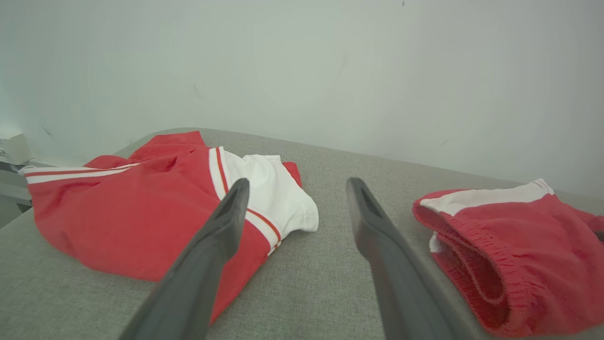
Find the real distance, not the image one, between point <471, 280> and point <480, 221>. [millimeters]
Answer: Approximately 51 mm
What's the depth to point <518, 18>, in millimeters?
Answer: Approximately 438 mm
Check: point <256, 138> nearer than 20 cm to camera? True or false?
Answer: False
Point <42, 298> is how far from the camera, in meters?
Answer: Approximately 0.153 m
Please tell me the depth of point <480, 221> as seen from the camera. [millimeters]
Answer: Approximately 207 mm
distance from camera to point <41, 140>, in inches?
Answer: Approximately 25.9 in
